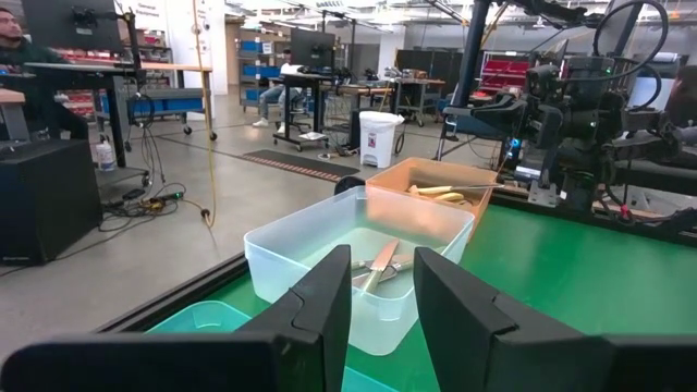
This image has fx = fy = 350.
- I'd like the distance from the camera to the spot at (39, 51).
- 95.9 in
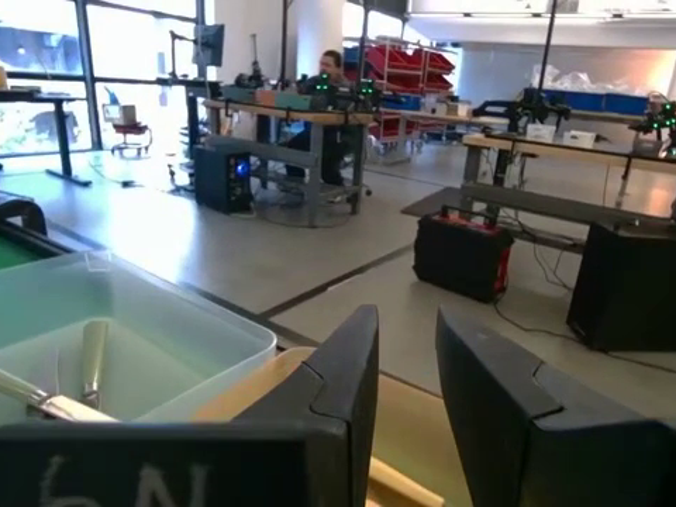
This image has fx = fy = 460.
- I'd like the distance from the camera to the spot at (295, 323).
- 88.3 in
